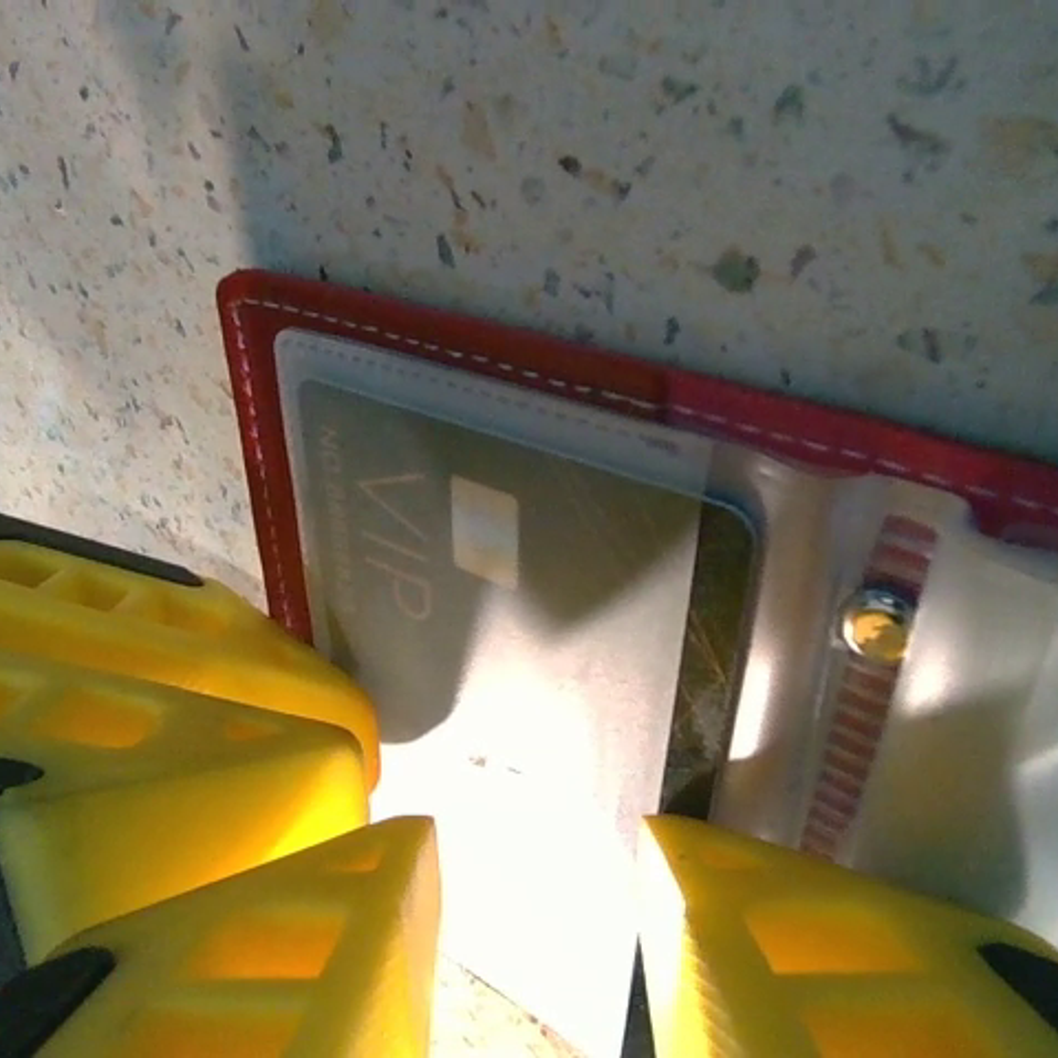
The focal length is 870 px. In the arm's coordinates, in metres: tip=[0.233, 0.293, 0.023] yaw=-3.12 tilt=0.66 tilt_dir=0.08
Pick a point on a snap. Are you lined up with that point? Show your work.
Snap: pixel (873, 627)
Where the gripper would land, going straight down: (592, 801)
Offset right in the picture ~ 0.026 m
Offset up in the picture ~ 0.034 m
Picture right, in the arm's axes = (cos(yaw), sin(yaw)) = (cos(-3.12), sin(-3.12)) = (-1.000, -0.022)
Picture up, in the arm's axes = (-sin(yaw), cos(yaw)) = (0.022, -1.000)
Move = offset right * picture right + offset up * picture up = 0.026 * (-1.000, -0.022) + 0.034 * (0.022, -1.000) = (-0.025, -0.035) m
Goal = tip + move = (0.233, 0.293) + (-0.025, -0.035) = (0.208, 0.258) m
Distance to move = sqrt((-0.025)**2 + (-0.035)**2) = 0.043 m
Lined up (within 0.02 m)? 0.043 >= 0.02, so no
